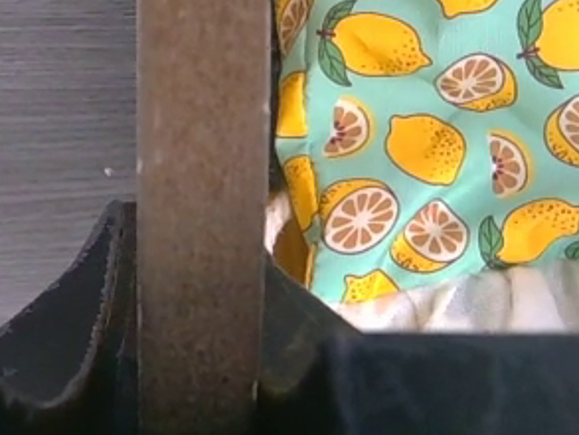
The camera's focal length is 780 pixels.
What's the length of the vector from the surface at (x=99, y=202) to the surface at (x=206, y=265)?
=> The distance is about 0.229 meters.
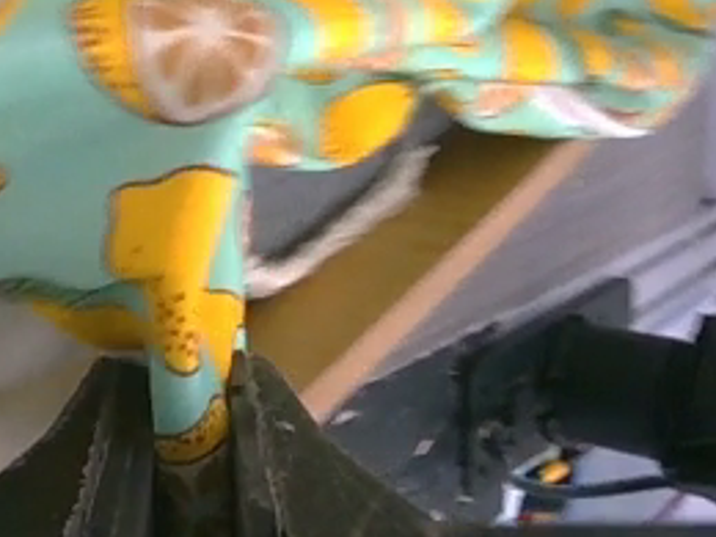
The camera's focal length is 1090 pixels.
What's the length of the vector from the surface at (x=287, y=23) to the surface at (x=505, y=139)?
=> The distance is about 0.183 meters.
